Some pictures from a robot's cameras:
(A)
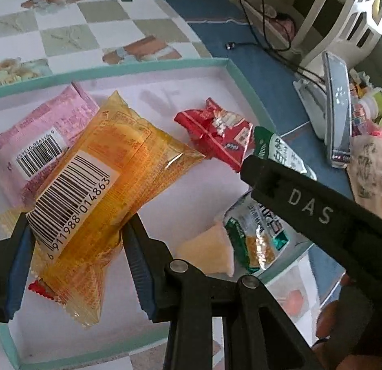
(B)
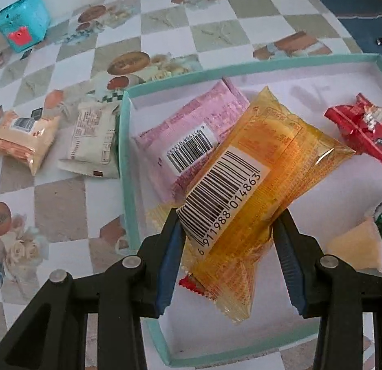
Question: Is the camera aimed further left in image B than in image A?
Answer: yes

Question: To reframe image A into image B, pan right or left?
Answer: left

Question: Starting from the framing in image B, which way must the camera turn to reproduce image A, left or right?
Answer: right

